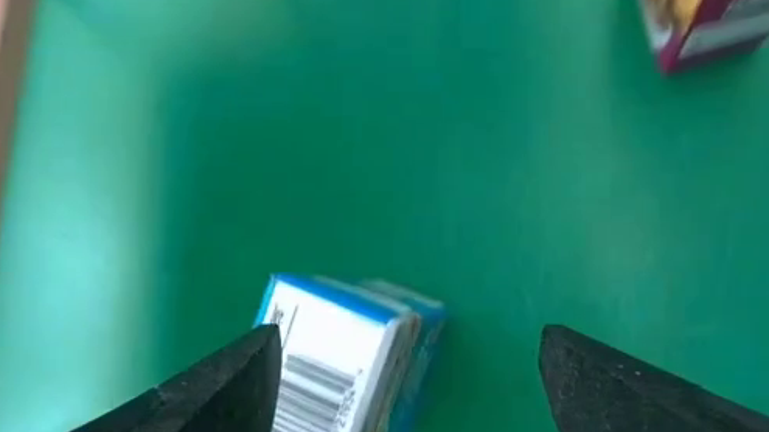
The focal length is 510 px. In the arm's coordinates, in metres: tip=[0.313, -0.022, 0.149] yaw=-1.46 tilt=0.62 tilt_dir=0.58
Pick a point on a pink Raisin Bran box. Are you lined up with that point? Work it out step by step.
Pink Raisin Bran box: at (712, 13)
Going straight down, the gripper lands at: (480, 352)
Offset right in the image ≈ 0.099 m
Offset up in the image ≈ 0.127 m
Image right, in the arm's axes = (cos(yaw), sin(yaw)) = (cos(-1.46), sin(-1.46)) = (0.111, -0.994)
Image up, in the arm's axes = (-sin(yaw), cos(yaw)) = (0.994, 0.111)
Move = offset right × image right + offset up × image up = 0.099 × (0.111, -0.994) + 0.127 × (0.994, 0.111) = (0.137, -0.084) m
Goal = tip + move = (0.313, -0.022) + (0.137, -0.084) = (0.450, -0.106) m
Distance to move = √(0.137² + (-0.084)²) = 0.161 m
Lined up (within 0.02 m)? 0.161 ≥ 0.02, so no
